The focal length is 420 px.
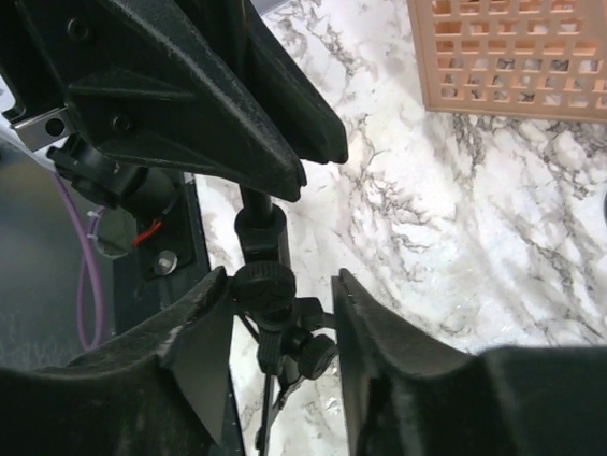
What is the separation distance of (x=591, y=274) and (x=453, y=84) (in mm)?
203

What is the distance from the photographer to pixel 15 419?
0.04 metres

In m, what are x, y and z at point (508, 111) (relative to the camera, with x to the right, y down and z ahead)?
(0.197, -0.112, 0.401)

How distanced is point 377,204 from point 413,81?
153mm

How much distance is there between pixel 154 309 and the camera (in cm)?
46.3

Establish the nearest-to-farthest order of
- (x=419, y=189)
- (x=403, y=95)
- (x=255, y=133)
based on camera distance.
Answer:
(x=255, y=133)
(x=419, y=189)
(x=403, y=95)

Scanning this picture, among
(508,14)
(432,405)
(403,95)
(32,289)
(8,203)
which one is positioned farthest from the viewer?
(8,203)

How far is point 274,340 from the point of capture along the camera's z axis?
0.19 m

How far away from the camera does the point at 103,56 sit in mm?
124

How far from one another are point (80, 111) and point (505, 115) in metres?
0.39

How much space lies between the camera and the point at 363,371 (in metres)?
0.07

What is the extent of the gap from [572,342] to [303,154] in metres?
0.31

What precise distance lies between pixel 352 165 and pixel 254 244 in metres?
0.32

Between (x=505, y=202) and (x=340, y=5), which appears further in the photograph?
(x=340, y=5)

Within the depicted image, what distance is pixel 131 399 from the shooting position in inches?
2.24

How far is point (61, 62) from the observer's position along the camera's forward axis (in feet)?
0.39

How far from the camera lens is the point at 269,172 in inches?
4.18

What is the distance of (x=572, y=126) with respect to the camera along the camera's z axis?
38.2 centimetres

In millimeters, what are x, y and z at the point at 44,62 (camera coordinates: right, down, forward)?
(-78, -49, 123)

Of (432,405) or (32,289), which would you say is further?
(32,289)

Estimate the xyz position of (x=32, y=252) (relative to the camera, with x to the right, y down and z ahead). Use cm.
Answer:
(-37.2, 3.3, 57.0)

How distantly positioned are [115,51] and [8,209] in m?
0.64
